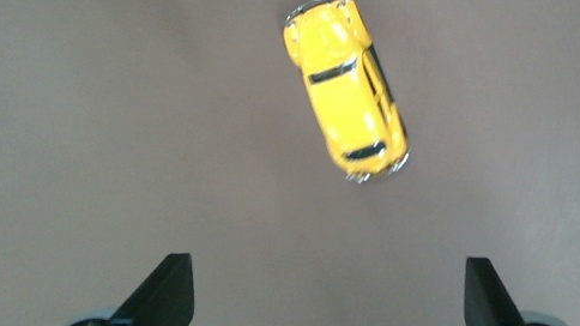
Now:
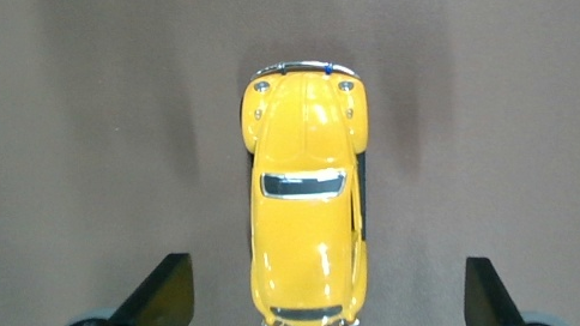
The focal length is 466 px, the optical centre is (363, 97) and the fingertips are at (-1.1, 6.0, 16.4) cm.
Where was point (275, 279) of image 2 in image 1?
[337, 134]
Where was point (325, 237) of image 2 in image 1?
[356, 98]
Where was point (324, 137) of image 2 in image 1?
[336, 40]
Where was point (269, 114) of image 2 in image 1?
[300, 39]
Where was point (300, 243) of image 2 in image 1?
[343, 106]
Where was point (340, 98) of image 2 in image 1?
[340, 14]
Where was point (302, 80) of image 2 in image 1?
[315, 12]
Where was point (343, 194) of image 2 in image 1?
[358, 68]
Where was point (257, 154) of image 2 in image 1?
[302, 66]
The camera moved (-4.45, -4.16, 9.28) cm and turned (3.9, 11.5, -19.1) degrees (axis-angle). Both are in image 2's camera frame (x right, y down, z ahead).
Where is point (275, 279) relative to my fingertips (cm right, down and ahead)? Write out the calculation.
Same point in image 1: (337, 134)
Lens distortion: small
Without the rotation = (337, 134) rotated by (-3.9, -11.5, 19.1) degrees = (225, 141)
Disparity in y = 141 - 279 = -138 px
Pixels from centre = 141 - 97 = 44 px
Depth = (focal length * move down - pixels from centre * move ahead) / disparity = (466 * (-4.16) - 44 * 9.28) / (-138) = (-1938.56 - 408.32) / (-138) = -2346.88 / (-138) = 17.0 cm
Right of the camera = (x - centre x) * depth / focal length = (275 - 363) * 17.0 / 466 = -3.2 cm
Down from the camera = (y - centre y) * depth / focal length = (279 - 97) * 17.0 / 466 = 6.6 cm
Offset = (right, down, depth) - fingertips = (-3.2, 6.6, 17.0) - (-1.1, 6.0, 16.4) = (-2.1, 0.6, 0.6) cm
Would the fingertips close on that exact spot? maybe
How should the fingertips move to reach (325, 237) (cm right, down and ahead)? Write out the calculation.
Same point in image 1: (356, 98)
Lens distortion: small
Without the rotation = (356, 98) rotated by (-3.9, -11.5, 19.1) degrees = (257, 111)
Disparity in y = 111 - 237 = -126 px
Pixels from centre = 111 - 97 = 14 px
Depth = (focal length * move down - pixels from centre * move ahead) / disparity = (466 * (-4.16) - 14 * 9.28) / (-126) = (-1938.56 - 129.92) / (-126) = -2068.48 / (-126) = 16.4 cm
Right of the camera = (x - centre x) * depth / focal length = (325 - 363) * 16.4 / 466 = -1.3 cm
Down from the camera = (y - centre y) * depth / focal length = (237 - 97) * 16.4 / 466 = 4.9 cm
Offset = (right, down, depth) - fingertips = (-1.3, 4.9, 16.4) - (-1.1, 6.0, 16.4) = (-0.2, -1.1, 0.0) cm
Would the fingertips close on that exact spot? maybe
